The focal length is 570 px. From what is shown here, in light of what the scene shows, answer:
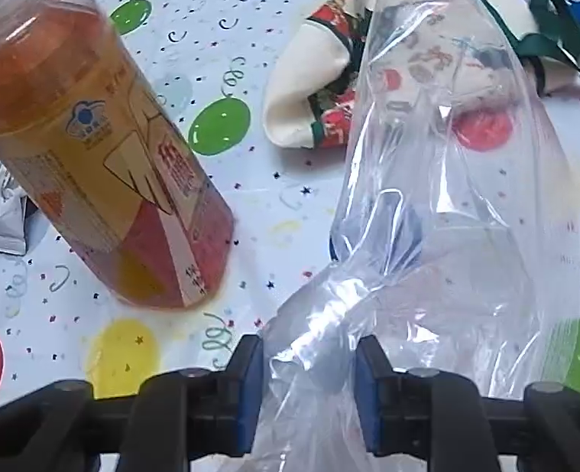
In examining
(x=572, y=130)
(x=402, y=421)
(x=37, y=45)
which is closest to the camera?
(x=402, y=421)

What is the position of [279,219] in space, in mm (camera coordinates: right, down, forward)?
(-5, -8, 288)

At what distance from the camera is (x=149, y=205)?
0.707 ft

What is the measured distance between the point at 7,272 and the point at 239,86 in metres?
0.18

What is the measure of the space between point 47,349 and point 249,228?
12.6cm

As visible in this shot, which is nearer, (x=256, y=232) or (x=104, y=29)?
(x=104, y=29)

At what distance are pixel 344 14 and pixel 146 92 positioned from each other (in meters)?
0.15

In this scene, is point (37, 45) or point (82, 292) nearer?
point (37, 45)

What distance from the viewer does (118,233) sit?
0.22 metres

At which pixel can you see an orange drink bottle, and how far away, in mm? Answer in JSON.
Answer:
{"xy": [79, 122], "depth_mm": 177}

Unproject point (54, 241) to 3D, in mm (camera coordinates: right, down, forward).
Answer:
(-140, 4, 318)

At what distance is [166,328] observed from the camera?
26.9 cm

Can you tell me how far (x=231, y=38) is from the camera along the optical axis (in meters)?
0.38

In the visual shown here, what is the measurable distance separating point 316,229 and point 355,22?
12.6 cm

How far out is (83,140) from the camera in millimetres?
181

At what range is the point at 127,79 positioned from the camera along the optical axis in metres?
0.19

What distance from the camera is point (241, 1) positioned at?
40.4 cm

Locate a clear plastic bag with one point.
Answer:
[439, 168]

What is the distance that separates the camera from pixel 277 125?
29.2 cm
